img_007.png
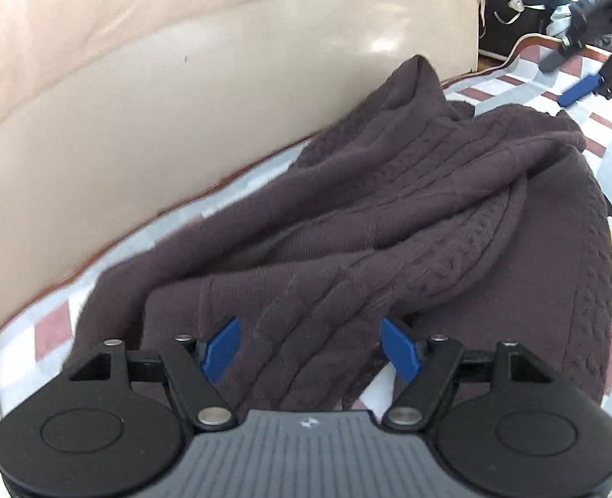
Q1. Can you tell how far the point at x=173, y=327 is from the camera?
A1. About 22.4 cm

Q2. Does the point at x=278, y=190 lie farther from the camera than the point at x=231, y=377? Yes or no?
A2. Yes

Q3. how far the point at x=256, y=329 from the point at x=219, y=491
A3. About 18.2 cm

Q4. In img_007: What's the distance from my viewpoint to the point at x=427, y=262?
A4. About 24.8 cm

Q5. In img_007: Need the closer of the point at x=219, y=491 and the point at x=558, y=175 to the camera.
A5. The point at x=219, y=491

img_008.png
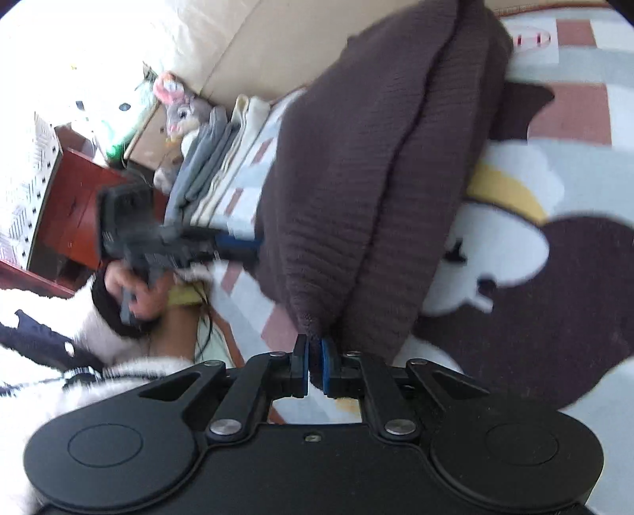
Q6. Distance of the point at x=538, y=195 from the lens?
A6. About 12.8 cm

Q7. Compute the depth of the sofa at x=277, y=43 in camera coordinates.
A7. About 50.8 cm

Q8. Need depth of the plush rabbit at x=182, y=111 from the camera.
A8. About 85.4 cm

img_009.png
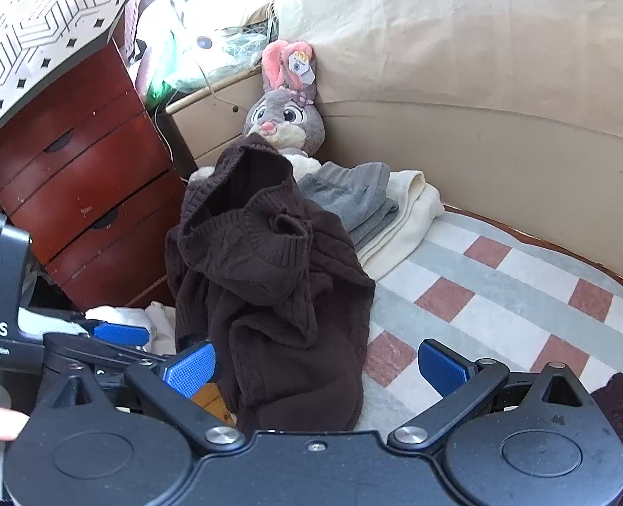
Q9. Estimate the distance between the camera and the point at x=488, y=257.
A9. About 46.6 cm

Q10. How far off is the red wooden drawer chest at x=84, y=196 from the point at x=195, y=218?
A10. About 31.2 cm

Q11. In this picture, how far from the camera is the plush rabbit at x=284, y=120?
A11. About 71.2 cm

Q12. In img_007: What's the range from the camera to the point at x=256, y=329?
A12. About 22.2 cm

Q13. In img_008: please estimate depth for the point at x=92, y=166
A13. About 71.3 cm

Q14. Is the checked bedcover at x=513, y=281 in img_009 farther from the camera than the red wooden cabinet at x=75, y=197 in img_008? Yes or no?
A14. No

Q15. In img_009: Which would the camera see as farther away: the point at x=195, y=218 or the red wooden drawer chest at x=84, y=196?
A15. The red wooden drawer chest at x=84, y=196

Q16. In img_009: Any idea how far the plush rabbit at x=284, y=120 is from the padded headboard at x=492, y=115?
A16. About 47.5 cm

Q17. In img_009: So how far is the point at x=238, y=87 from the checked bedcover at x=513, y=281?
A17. About 80.5 cm

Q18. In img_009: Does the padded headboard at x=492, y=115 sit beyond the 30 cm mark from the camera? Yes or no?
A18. Yes

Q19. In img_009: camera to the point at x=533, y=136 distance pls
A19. About 38.1 cm

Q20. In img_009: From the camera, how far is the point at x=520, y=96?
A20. About 35.6 cm

